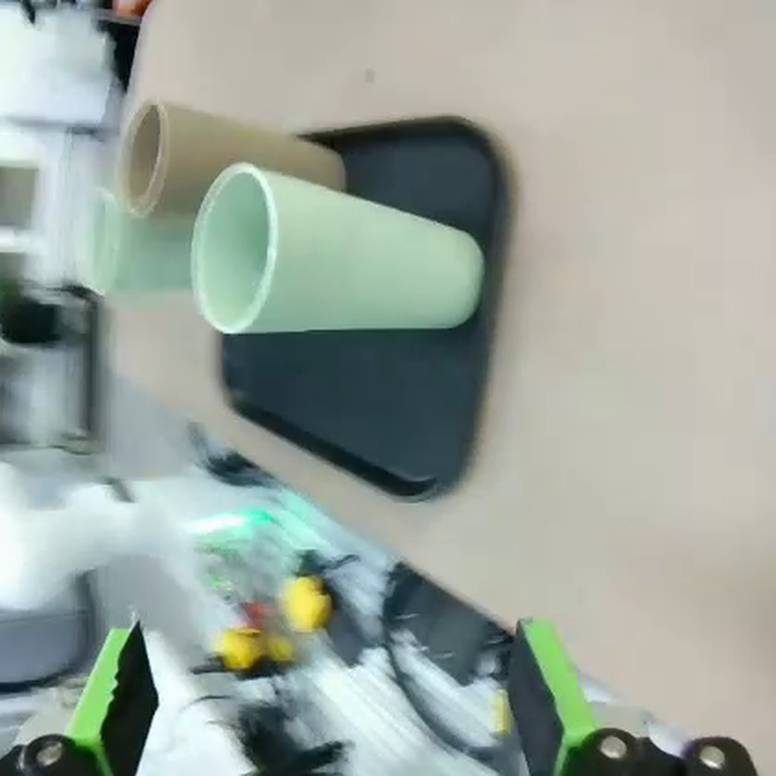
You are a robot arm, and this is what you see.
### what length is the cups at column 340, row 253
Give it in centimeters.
around 17.4 centimeters

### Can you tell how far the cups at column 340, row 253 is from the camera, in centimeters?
around 32.0 centimeters

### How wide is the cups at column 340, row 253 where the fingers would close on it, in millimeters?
around 74 millimeters

